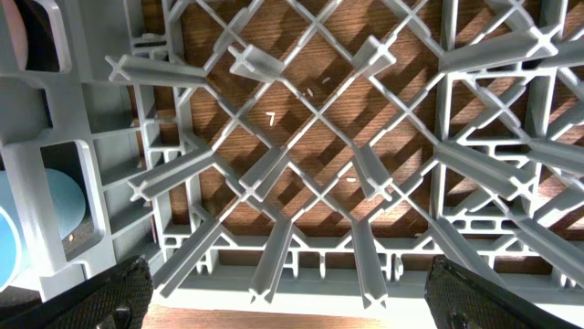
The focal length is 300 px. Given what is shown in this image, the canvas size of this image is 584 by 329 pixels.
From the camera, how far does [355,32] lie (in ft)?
0.622

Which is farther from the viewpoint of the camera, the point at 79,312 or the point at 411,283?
the point at 411,283

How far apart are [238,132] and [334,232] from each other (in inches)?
4.09

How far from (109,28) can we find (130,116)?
0.060 m

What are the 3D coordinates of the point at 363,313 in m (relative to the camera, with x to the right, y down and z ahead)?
(0.052, 0.105, 0.206)

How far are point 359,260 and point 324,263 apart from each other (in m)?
0.058

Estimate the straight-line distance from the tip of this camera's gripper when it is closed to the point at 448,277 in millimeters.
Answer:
47

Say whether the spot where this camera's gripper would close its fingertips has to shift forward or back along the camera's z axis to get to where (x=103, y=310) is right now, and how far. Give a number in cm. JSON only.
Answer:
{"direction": "back", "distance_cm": 2.3}

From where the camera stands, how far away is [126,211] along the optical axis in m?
0.203

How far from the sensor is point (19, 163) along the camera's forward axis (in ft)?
0.432

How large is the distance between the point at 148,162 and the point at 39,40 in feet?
0.405

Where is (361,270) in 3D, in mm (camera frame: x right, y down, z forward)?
(37, 54, 150)

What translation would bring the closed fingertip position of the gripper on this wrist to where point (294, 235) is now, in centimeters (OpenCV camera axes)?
(0.4, 1.6, 11.8)

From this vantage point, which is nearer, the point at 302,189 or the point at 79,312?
the point at 79,312

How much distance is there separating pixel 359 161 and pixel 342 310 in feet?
0.376

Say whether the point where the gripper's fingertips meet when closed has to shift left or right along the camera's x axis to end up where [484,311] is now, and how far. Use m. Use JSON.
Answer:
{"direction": "right", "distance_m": 0.046}

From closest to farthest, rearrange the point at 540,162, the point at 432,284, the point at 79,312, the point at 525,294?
the point at 79,312
the point at 432,284
the point at 540,162
the point at 525,294

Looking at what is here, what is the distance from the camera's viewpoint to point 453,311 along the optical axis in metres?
0.082

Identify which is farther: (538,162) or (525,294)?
(525,294)

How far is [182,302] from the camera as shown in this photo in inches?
8.71

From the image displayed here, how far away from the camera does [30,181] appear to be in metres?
0.135

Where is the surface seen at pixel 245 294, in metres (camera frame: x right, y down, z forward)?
(-0.032, 0.094, 0.213)

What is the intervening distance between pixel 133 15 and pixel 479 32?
0.714 ft

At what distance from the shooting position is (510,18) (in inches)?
6.42

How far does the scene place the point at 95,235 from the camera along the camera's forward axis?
0.570 ft

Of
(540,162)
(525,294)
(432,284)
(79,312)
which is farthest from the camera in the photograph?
(525,294)

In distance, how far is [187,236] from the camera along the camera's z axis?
22.6 centimetres
